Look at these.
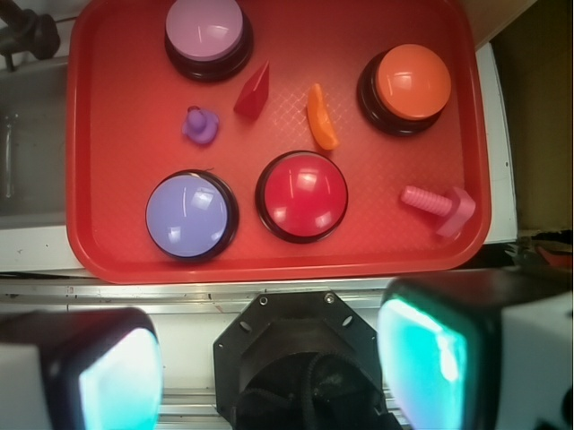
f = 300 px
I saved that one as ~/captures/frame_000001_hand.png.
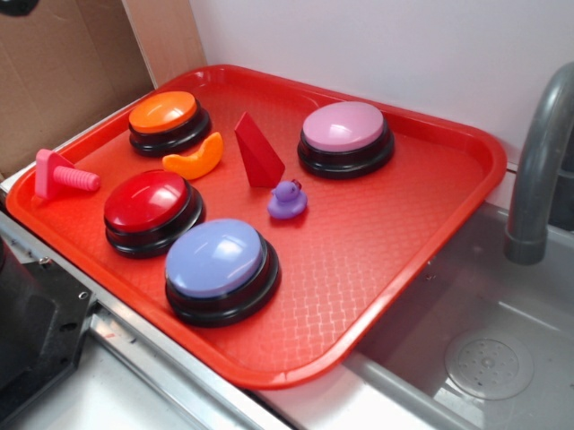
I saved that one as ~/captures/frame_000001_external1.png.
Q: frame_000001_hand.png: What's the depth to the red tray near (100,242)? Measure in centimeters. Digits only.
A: 28
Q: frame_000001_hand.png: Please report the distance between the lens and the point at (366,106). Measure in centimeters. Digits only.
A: 28
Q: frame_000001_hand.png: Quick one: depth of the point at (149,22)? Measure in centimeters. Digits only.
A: 28
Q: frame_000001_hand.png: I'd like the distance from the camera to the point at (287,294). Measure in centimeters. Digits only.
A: 27
